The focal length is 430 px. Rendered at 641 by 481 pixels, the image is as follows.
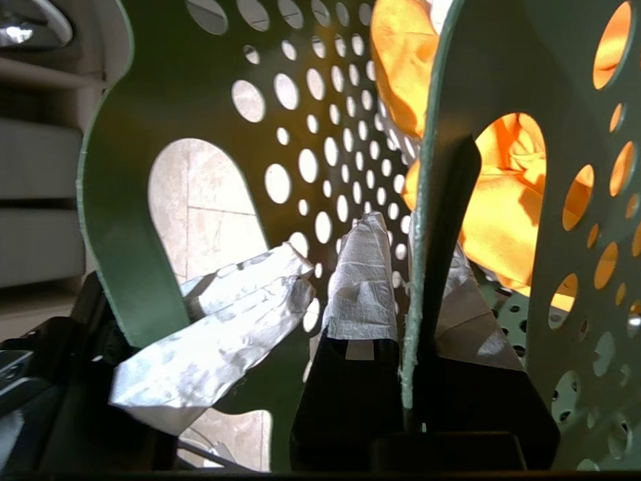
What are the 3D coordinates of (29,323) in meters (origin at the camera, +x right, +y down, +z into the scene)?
(-0.926, 0.263, 1.456)

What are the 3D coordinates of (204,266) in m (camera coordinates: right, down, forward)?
(-0.336, 0.077, 1.295)

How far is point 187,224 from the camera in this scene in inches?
52.65

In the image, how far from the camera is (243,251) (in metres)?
1.17

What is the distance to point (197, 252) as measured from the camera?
131.5 centimetres

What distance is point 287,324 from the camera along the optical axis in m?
0.17

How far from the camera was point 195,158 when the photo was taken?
127.7 cm

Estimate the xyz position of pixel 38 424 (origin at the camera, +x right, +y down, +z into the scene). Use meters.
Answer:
(-0.099, 0.065, 0.160)

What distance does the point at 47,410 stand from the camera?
16.2cm

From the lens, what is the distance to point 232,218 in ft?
3.92

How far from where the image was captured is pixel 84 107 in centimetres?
145.4

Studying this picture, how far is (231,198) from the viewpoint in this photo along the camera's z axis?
1.19 meters
